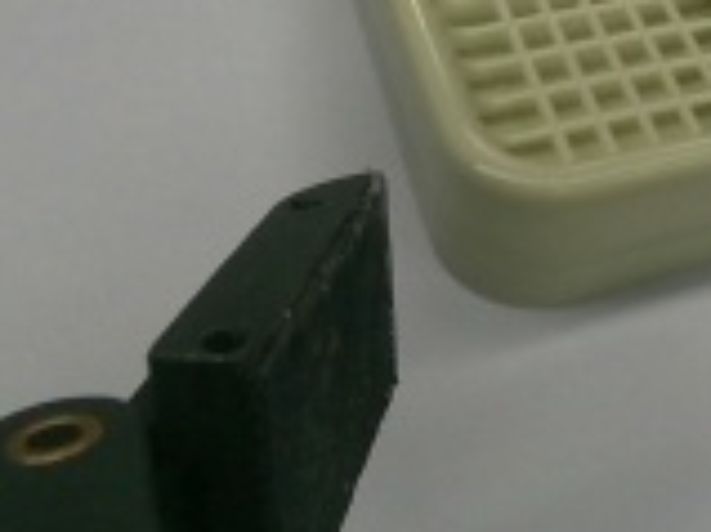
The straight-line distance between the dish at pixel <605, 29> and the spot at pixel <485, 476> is 99 mm.
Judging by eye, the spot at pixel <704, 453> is 160 mm from the camera.
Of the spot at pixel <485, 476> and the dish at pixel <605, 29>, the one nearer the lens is the spot at pixel <485, 476>.
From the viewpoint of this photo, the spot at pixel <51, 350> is 185 mm away.
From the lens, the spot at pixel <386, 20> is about 189 mm away.
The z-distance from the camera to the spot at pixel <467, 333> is 178 mm.
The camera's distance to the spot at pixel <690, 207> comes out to 163 mm.
